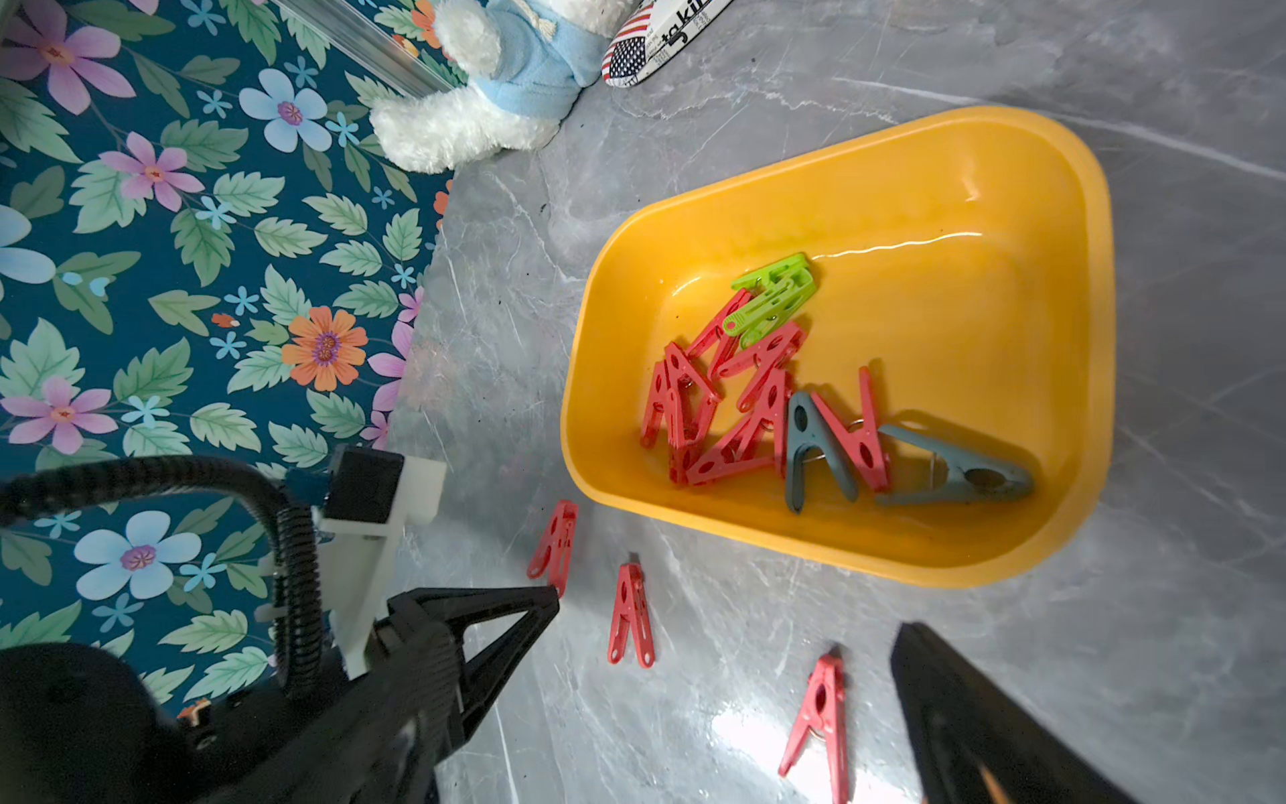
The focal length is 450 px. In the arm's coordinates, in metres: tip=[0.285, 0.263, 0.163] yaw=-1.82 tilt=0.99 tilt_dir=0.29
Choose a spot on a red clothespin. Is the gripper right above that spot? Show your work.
Red clothespin: at (819, 718)
Spot straight below the gripper: (870, 602)
Error right in the picture ≈ -0.026 m
Error up in the picture ≈ -0.046 m
Picture right, in the arm's axes = (cos(yaw), sin(yaw)) = (cos(-1.82), sin(-1.82)) = (-0.247, -0.969)
Picture up, in the arm's axes = (-sin(yaw), cos(yaw)) = (0.969, -0.247)
Move = error right × picture right + error up × picture up = -0.026 × (-0.247, -0.969) + (-0.046) × (0.969, -0.247) = (-0.038, 0.037) m
New position = tip + move = (0.285, 0.263) + (-0.038, 0.037) = (0.247, 0.300) m
Length of the move = √((-0.038)² + 0.037²) = 0.053 m
Lined up (within 0.02 m)? 0.053 ≥ 0.02, so no
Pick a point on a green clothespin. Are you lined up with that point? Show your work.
Green clothespin: at (757, 280)
Spot straight below the gripper: (870, 602)
Error right in the picture ≈ -0.038 m
Error up in the picture ≈ 0.169 m
Picture right, in the arm's axes = (cos(yaw), sin(yaw)) = (cos(-1.82), sin(-1.82)) = (-0.247, -0.969)
Picture up, in the arm's axes = (-sin(yaw), cos(yaw)) = (0.969, -0.247)
Move = error right × picture right + error up × picture up = -0.038 × (-0.247, -0.969) + 0.169 × (0.969, -0.247) = (0.173, -0.005) m
New position = tip + move = (0.285, 0.263) + (0.173, -0.005) = (0.458, 0.258) m
Length of the move = √(0.173² + (-0.005)²) = 0.173 m
Lined up (within 0.02 m)? 0.173 ≥ 0.02, so no
